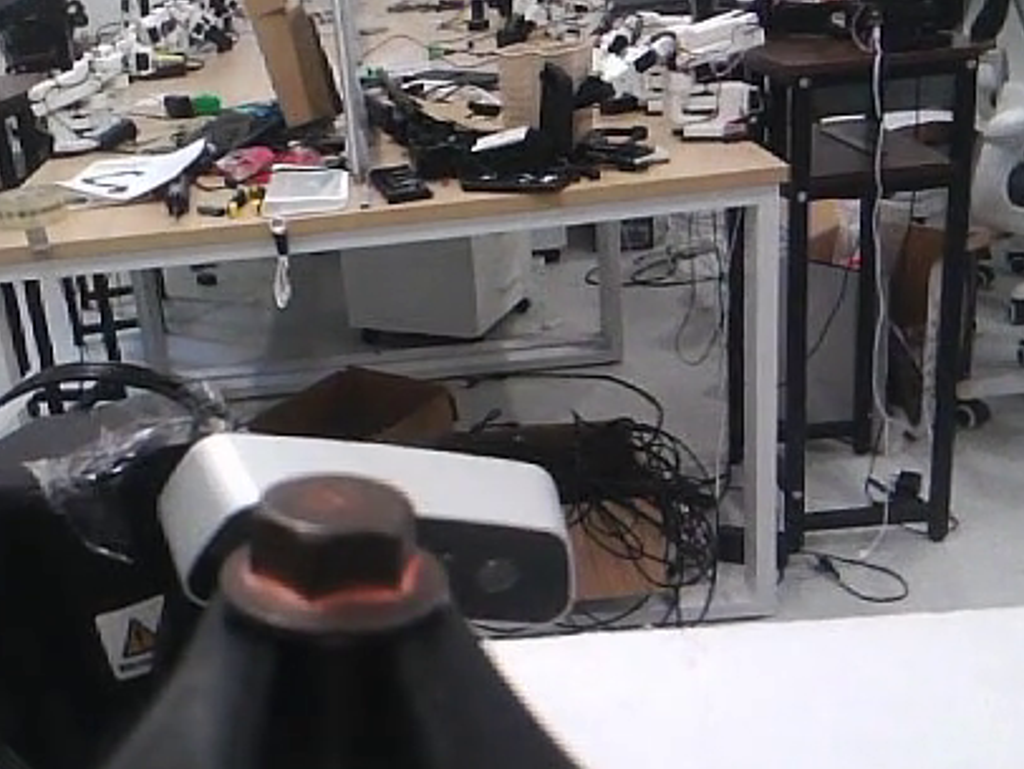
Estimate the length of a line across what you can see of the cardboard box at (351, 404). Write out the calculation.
True size ≈ 33.5 cm
Opposite edges: (285, 399), (454, 412)
Size in the image = √((454 − 285)² + (412 − 399)²) = 169 px
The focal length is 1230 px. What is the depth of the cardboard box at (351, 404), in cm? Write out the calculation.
Distance from the camera = focal length × true size ÷ size in the image = 1230 × 33.5 ÷ 169 = 243.8 cm
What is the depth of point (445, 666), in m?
0.099
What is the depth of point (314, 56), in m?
2.230
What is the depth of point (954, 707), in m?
0.659
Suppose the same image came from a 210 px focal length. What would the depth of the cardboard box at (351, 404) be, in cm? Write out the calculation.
Distance from the camera = focal length × true size ÷ size in the image = 210 × 33.5 ÷ 169 = 41.6 cm
